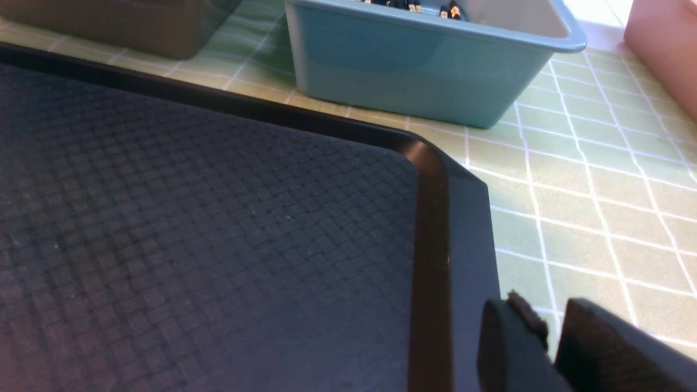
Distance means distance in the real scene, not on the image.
The distance from the spot at [356, 43] to the spot at [464, 174] is eleven centimetres.
The actual distance between the spot at [64, 368] and the spot at [262, 59] is close to twenty-seven centimetres.
The spot at [470, 198] is at a depth of twenty-seven centimetres.
Straight-line distance, the spot at [470, 198] to the spot at [571, 287]: seven centimetres.
